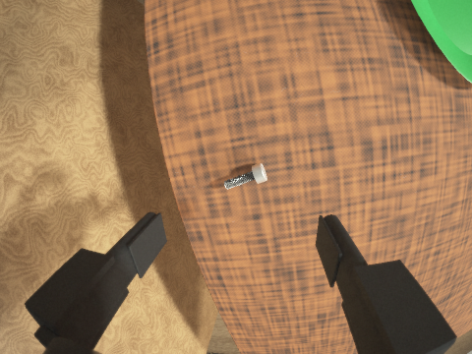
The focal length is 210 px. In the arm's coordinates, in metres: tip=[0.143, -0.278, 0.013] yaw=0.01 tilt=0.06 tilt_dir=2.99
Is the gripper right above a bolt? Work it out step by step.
Bolt: pixel (247, 177)
Spot straight below the gripper: (252, 185)
Gap right in the image ≈ -0.003 m
Gap up in the image ≈ 0.011 m
Image right, in the arm's axes = (cos(yaw), sin(yaw)) = (cos(0.01), sin(0.01)) = (1.000, 0.010)
Image up, in the arm's axes = (-sin(yaw), cos(yaw)) = (-0.010, 1.000)
Move = gap right · image right + gap up · image up = -0.003 · (1.000, 0.010) + 0.011 · (-0.010, 1.000) = (-0.003, 0.011) m
Target = tip + move = (0.143, -0.278) + (-0.003, 0.011) = (0.140, -0.267) m
Distance to move = √((-0.003)² + 0.011²) = 0.011 m
Lined up (within 0.02 m)? 0.011 < 0.02, so yes
